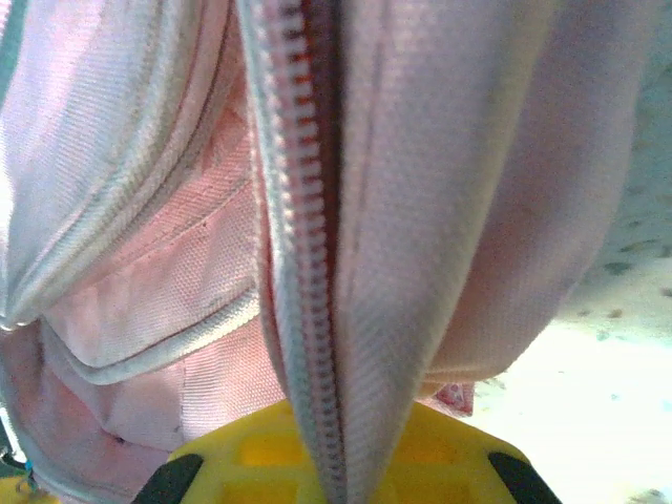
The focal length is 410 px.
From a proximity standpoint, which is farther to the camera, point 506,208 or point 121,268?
point 121,268

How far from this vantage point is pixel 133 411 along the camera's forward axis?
6.11 inches

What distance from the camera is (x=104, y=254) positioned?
0.405 ft

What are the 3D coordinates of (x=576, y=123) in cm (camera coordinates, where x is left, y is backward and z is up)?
(-4.6, -7.8, 2.5)

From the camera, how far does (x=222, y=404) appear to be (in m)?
0.13

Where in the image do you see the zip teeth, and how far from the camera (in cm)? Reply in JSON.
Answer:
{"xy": [305, 242], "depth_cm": 5.5}

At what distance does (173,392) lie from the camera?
0.14 metres

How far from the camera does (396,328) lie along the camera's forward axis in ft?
0.19

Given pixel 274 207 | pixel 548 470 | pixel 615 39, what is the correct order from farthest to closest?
pixel 548 470 → pixel 615 39 → pixel 274 207

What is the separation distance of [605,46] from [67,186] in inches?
5.16

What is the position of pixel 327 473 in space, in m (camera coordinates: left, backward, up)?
(0.001, -0.057, -0.030)

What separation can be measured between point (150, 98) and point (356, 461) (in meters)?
0.09

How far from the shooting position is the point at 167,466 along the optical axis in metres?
0.06

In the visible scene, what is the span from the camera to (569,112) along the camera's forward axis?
0.08 m

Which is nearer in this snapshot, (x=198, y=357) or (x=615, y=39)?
(x=615, y=39)

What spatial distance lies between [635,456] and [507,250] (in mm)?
75

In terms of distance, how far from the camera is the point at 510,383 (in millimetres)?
120

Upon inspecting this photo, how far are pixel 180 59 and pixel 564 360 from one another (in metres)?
0.12
